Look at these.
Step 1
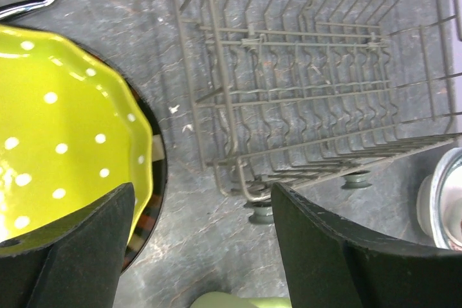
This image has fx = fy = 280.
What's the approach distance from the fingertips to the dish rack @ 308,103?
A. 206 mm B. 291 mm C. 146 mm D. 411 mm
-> A.
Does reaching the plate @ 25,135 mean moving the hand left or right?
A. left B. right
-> A.
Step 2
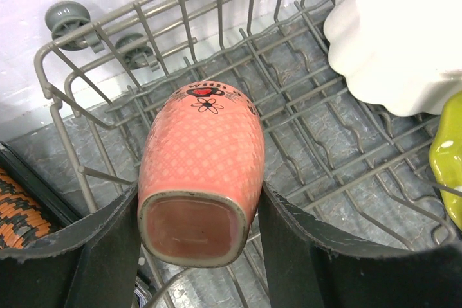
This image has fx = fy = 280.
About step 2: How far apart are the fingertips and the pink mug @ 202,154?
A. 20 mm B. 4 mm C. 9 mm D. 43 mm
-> D.
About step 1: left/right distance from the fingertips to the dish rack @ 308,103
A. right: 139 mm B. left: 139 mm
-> A.
